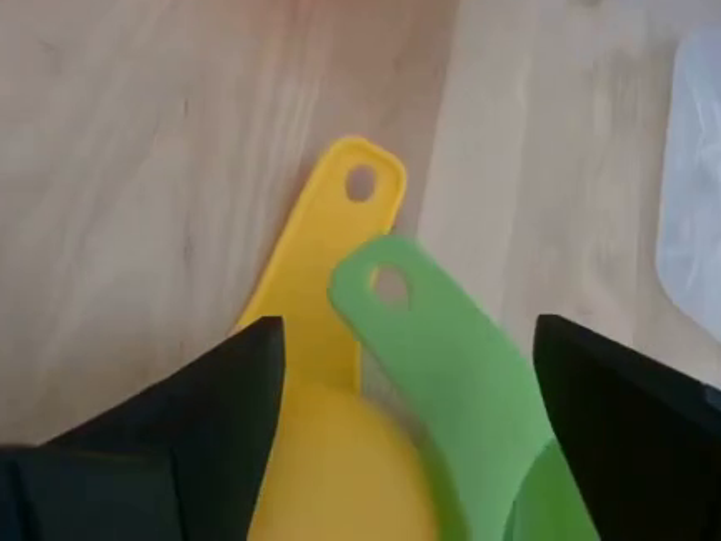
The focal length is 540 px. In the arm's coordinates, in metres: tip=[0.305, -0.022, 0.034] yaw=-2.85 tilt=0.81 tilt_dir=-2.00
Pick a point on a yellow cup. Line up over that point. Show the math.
Yellow cup: at (320, 275)
Going straight down, the gripper lands at: (312, 342)
Error right in the image ≈ 0.003 m
Error up in the image ≈ 0.018 m
Image right, in the arm's axes = (cos(yaw), sin(yaw)) = (cos(-2.85), sin(-2.85)) = (-0.958, -0.287)
Image up, in the arm's axes = (-sin(yaw), cos(yaw)) = (0.287, -0.958)
Move = error right * image right + error up * image up = 0.003 * (-0.958, -0.287) + 0.018 * (0.287, -0.958) = (0.002, -0.018) m
New position = tip + move = (0.305, -0.022) + (0.002, -0.018) = (0.307, -0.040) m
Length of the move = sqrt(0.002^2 + (-0.018)^2) = 0.018 m
Already lined up (within 0.02 m)? 0.018 < 0.02, so yes
